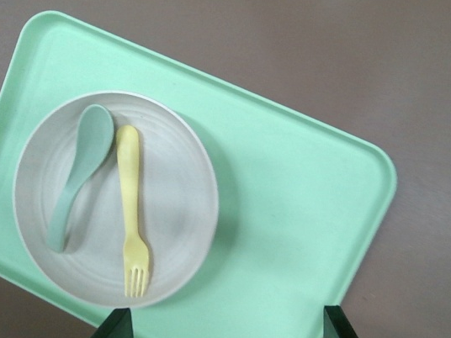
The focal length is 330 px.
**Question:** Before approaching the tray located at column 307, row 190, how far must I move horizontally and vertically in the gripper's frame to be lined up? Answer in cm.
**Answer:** Right by 6.4 cm; up by 4.9 cm.

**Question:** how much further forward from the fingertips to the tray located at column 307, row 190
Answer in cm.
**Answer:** 13.7 cm.

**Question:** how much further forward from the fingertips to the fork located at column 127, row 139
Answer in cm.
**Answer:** 15.2 cm.

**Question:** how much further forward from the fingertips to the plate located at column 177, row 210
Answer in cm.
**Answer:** 15.1 cm.

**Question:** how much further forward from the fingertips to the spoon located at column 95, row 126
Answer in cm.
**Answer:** 14.8 cm.

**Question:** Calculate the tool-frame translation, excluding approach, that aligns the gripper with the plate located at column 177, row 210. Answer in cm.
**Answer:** Left by 5.7 cm; up by 2.8 cm.

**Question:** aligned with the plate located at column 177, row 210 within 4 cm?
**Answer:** No.

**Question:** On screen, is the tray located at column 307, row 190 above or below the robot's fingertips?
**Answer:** Above.

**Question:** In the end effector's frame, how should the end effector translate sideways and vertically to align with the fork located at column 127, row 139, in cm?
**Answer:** Left by 10.2 cm; up by 9.6 cm.

